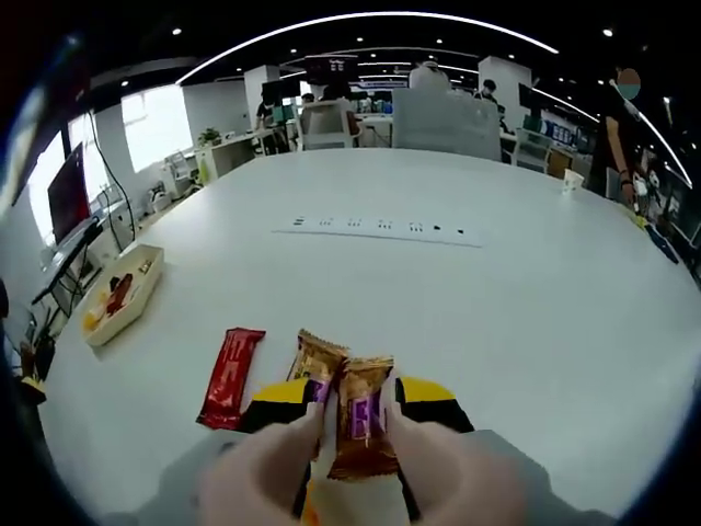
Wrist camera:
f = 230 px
If I'm looking through this camera, how far away is the thin printed strip located at (x=378, y=228)? Round it. It's 31 centimeters away.
depth from camera for the brown-and-purple wrapped candy located at (x=362, y=422)
Round it. Roughly 11 centimeters from the viewpoint.
Given the table located at (x=526, y=284) and pixel (x=269, y=397), return the one farther from the camera. The table located at (x=526, y=284) lies farther out.
Distance of pixel (x=342, y=306) from the lens? Round it. Maybe 21 centimeters.
How much distance separates the camera from pixel (x=440, y=169)? Round it. Depth: 53 centimeters.
Quick one: depth of pixel (x=306, y=156)? Round it. That's 73 centimeters.
So which is further, pixel (x=455, y=321) or pixel (x=496, y=262)? Pixel (x=496, y=262), I'd say.
Could you work out the distance between the brown-and-purple wrapped candy located at (x=362, y=422) and the table located at (x=526, y=284)? Round it. About 22 centimeters.
